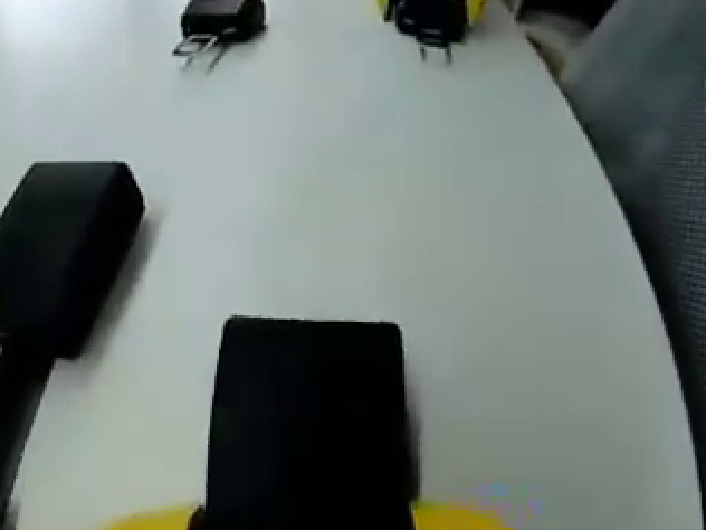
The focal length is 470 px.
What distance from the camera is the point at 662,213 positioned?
20.3 centimetres

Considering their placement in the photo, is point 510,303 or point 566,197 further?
point 566,197

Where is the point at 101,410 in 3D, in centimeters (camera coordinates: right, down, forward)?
(-8.0, 4.8, 13.3)

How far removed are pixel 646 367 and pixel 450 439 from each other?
0.092m

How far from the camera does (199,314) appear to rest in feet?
0.519

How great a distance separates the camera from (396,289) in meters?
0.173

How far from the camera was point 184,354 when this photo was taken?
0.148m

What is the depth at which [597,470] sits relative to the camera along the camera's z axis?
0.136 metres

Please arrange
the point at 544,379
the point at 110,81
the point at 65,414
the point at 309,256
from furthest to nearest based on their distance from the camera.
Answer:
the point at 110,81
the point at 309,256
the point at 544,379
the point at 65,414

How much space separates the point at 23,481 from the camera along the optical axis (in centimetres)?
11.3

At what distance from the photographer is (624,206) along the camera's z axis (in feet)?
0.753

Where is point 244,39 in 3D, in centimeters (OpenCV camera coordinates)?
(-6.8, -15.0, 28.3)

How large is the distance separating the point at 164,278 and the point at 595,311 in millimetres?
171

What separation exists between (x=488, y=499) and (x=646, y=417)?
0.075 metres

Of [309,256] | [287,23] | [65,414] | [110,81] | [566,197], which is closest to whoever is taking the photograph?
[65,414]

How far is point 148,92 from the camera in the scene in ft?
0.783

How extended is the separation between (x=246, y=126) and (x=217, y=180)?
0.040 meters

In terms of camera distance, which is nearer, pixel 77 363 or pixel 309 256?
pixel 77 363

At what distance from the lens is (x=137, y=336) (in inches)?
5.92

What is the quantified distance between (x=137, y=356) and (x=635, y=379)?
185mm

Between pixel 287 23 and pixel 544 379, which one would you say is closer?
pixel 544 379

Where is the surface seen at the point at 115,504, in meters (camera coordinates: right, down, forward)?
(-0.069, 0.072, 0.115)

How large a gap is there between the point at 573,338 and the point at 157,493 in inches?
6.09
